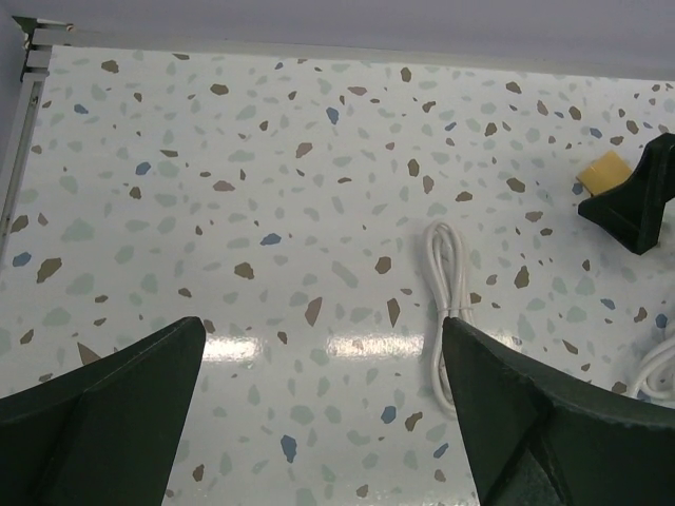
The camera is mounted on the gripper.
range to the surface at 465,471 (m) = 0.350
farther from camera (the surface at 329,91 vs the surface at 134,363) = surface at 329,91
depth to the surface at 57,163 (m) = 0.393
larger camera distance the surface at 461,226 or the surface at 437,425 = surface at 461,226
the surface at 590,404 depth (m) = 0.072
